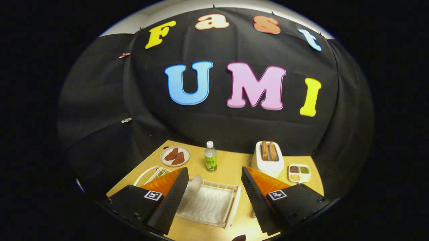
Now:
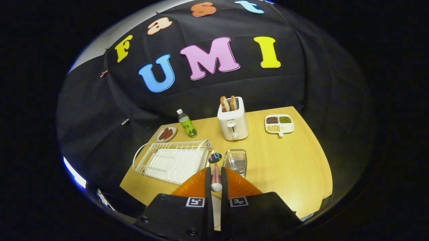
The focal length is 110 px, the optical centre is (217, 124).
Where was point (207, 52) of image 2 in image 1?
[258, 79]
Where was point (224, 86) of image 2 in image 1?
[257, 123]
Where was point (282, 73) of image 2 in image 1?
[312, 122]
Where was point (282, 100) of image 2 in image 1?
[301, 148]
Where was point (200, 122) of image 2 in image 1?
[218, 153]
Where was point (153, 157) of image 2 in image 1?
hidden
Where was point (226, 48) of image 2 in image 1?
[278, 82]
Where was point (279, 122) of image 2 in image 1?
[299, 171]
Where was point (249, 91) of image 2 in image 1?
[277, 135]
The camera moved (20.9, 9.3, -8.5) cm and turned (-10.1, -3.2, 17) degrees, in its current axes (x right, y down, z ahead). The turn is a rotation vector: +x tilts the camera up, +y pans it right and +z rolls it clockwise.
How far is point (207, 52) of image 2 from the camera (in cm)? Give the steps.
Match in image 1: (258, 79)
Lens distortion: too large to triangulate
Estimated depth ≈ 54.4 cm
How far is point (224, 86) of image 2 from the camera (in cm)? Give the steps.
Match in image 1: (257, 123)
Lens distortion: too large to triangulate
Estimated depth ≈ 69.6 cm
